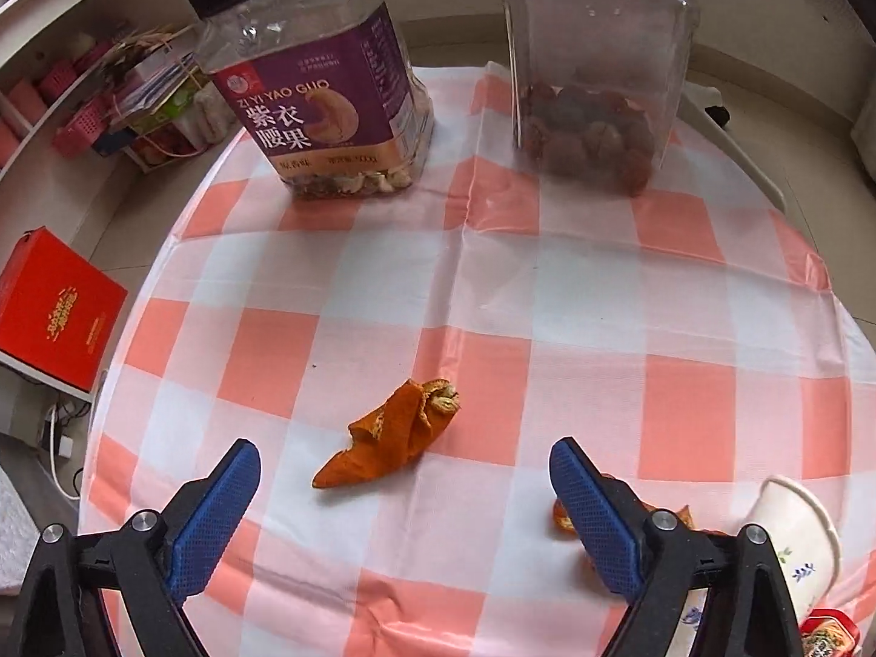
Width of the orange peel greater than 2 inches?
no
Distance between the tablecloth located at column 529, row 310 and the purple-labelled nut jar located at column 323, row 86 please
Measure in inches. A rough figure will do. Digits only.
6
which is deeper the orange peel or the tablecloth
tablecloth
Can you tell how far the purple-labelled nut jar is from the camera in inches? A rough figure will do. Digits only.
6
